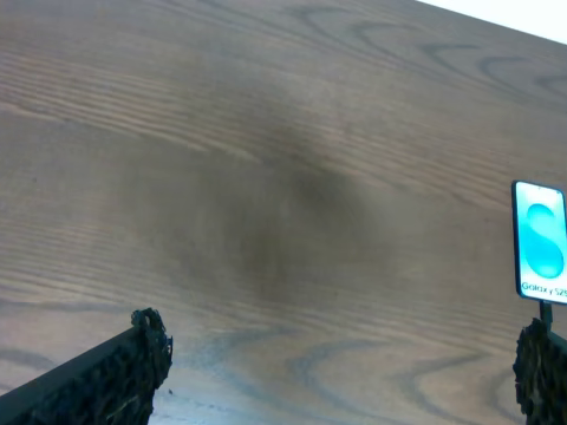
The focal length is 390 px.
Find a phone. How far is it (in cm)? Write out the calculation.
Position in the image: (540, 213)
Opposite edges: (539, 185), (546, 300)
Span in pixels = √((546 − 539)² + (300 − 185)²) = 115 px
Real span ≈ 15.6 cm
Depth = focal length × real span ÷ span in pixels = 390 × 15.6 ÷ 115 = 52.9 cm
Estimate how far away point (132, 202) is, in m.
0.40
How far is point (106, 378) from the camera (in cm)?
7.9
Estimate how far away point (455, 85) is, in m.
0.57
